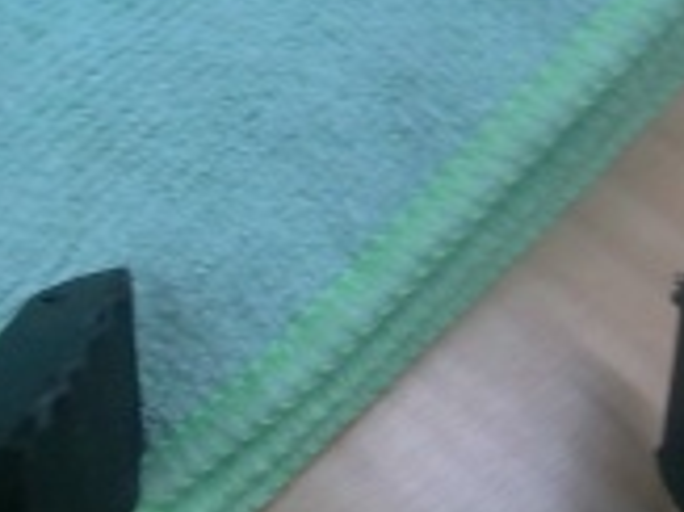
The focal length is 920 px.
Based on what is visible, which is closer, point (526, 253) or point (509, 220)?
point (509, 220)

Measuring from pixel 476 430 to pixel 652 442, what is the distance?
22mm

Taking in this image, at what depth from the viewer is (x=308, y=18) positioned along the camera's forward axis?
0.339 feet

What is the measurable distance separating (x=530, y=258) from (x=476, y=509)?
0.115ft

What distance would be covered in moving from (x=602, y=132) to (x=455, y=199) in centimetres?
2.0

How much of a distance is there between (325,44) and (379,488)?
52 mm

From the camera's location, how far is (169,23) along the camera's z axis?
4.24 inches

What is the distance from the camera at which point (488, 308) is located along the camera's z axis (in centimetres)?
12.0

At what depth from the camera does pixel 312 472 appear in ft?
0.354

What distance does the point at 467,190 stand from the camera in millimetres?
95

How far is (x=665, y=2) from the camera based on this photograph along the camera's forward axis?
94 mm

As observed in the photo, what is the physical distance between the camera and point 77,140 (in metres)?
0.105

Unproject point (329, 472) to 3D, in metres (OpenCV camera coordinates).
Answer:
(-0.002, 0.026, 0.109)

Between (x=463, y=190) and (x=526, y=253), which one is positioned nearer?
(x=463, y=190)

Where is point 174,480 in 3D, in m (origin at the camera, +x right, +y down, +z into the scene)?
(-0.017, 0.022, 0.090)

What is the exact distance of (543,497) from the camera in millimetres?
109
